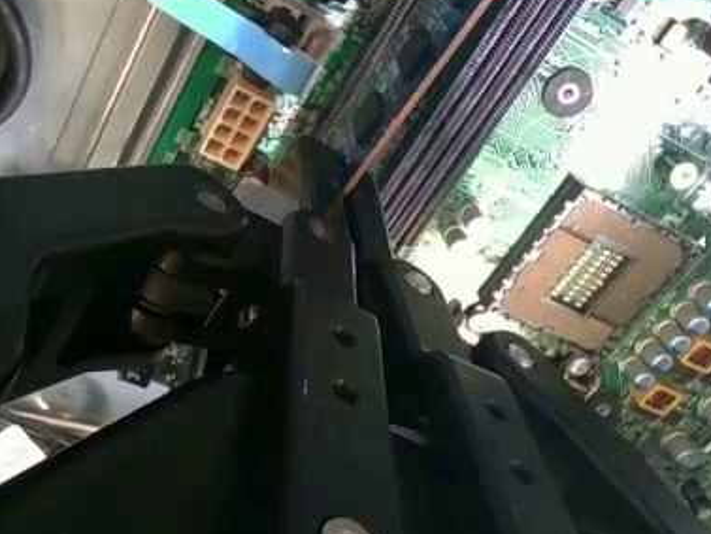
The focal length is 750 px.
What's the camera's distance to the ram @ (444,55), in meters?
0.161 m

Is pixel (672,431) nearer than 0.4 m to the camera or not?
yep

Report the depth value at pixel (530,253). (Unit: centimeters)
20.0 cm

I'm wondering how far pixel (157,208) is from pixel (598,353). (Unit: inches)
6.3 in

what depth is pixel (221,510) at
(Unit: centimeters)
7.1 cm

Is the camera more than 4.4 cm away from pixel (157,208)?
yep

